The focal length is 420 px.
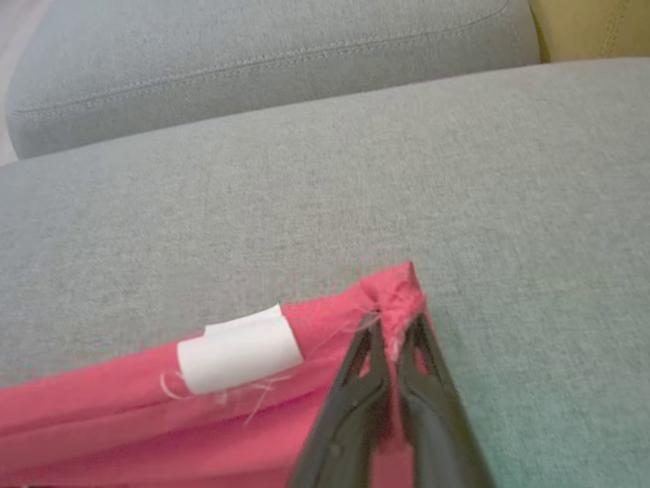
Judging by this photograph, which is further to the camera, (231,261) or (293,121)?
(293,121)

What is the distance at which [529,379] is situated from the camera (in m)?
0.143

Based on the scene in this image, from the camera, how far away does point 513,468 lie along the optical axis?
12.7cm

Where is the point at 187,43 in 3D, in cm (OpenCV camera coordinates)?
(-12.2, -18.1, 42.0)

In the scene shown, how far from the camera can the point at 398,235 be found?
0.645 ft

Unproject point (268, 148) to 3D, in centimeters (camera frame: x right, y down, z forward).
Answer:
(-3.3, -5.7, 26.7)

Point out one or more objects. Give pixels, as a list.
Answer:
- white tag (237, 359)

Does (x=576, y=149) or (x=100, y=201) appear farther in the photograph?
(x=100, y=201)

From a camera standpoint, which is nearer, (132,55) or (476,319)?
(476,319)

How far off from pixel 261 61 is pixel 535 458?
381 mm

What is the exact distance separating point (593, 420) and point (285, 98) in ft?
1.183

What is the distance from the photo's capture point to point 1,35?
150.7 centimetres

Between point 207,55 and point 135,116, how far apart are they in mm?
89

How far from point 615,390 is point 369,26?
35.7 cm

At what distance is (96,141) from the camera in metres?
0.444

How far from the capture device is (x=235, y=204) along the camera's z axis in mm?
234

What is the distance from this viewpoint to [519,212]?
0.627 feet

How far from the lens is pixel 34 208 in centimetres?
27.6
